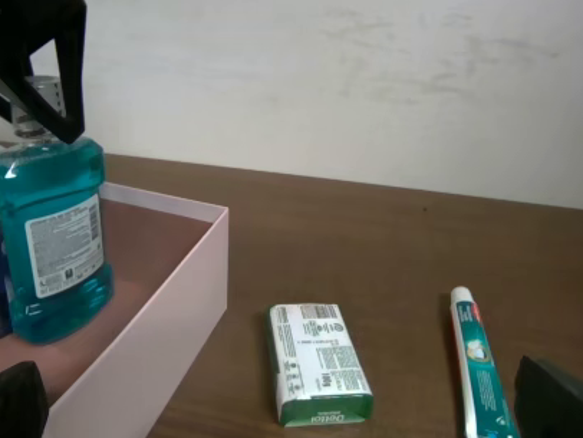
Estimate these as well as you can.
1. Which side is the green-and-white carton near x=322, y=385 on compared to the bottle near x=45, y=175 in the image, right or left?
right
2. Judging by the image, which way, down or up, should the green-and-white carton near x=322, y=385 go to reach the bottle near x=45, y=175?
up
3. Say the robot moves its gripper 9cm forward in the direction it's pointing. Would the fingertips end up past where they'd be level with the bottle near x=45, y=175?
No
